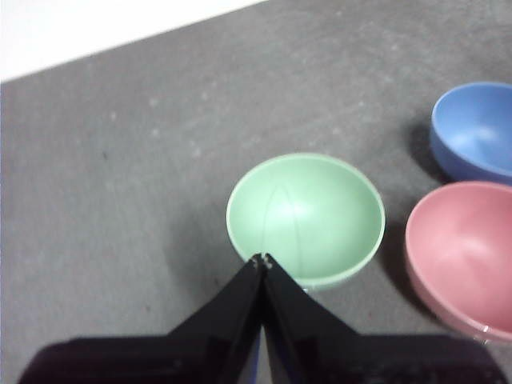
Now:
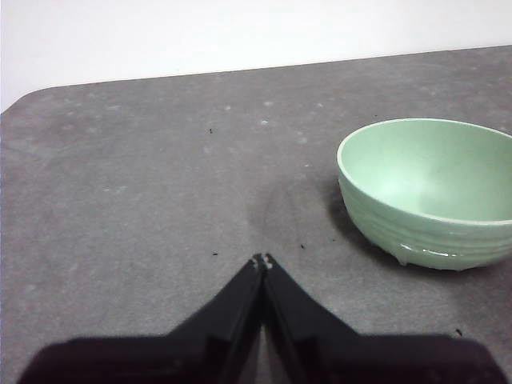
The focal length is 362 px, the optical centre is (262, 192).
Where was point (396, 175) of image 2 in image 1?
[277, 200]
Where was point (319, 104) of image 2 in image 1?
[204, 95]
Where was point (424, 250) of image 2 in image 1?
hidden
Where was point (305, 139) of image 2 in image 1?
[198, 151]
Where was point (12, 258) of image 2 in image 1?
out of view
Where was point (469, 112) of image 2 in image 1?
[334, 85]
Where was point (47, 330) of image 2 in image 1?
out of view
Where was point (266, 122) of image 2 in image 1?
[157, 133]
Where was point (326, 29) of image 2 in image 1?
out of view
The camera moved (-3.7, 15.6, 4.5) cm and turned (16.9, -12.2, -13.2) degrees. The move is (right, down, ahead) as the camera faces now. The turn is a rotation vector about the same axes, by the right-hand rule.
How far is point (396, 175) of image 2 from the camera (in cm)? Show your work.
Same point in image 1: (277, 200)
Lens distortion: small
With the camera's turn undone = (277, 200) rotated by (-16.9, 12.2, 13.2) degrees = (343, 325)
Shift in y = 325 - 175 = 150 px
Pixels from centre = 325 - 192 = 133 px
Depth = (focal length * move down - pixels from centre * move ahead) / shift = (362 * 15.6 - 133 * 4.5) / 150 = (5647.2 - 598.5) / 150 = 5048.7 / 150 = 33.7 cm
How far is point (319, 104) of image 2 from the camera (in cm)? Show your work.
Same point in image 1: (204, 95)
Lens distortion: small
With the camera's turn undone = (204, 95) rotated by (-16.9, 12.2, 13.2) degrees = (293, 202)
Shift in y = 202 - 104 = 98 px
Pixels from centre = 202 - 192 = 10 px
Depth = (focal length * move down - pixels from centre * move ahead) / shift = (362 * 15.6 - 10 * 4.5) / 98 = (5647.2 - 45) / 98 = 5602.2 / 98 = 57.2 cm
